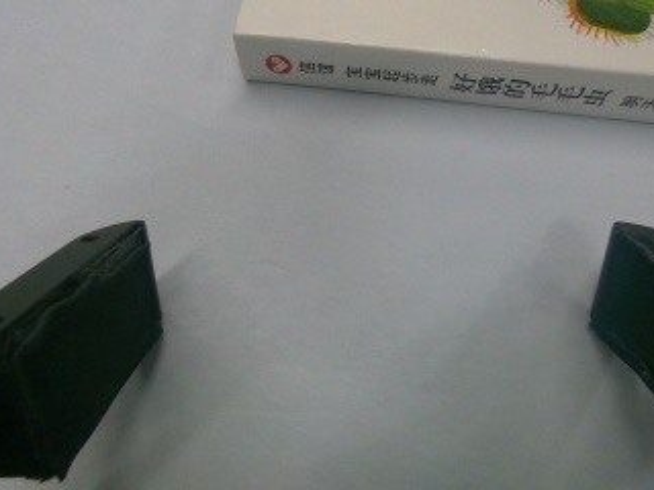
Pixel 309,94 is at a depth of 4.7in.
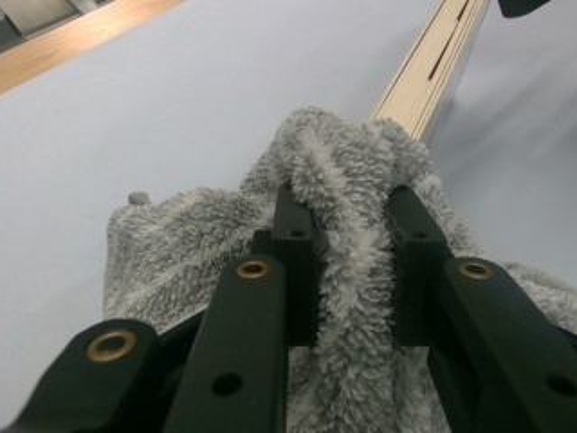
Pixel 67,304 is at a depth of 9.3in.
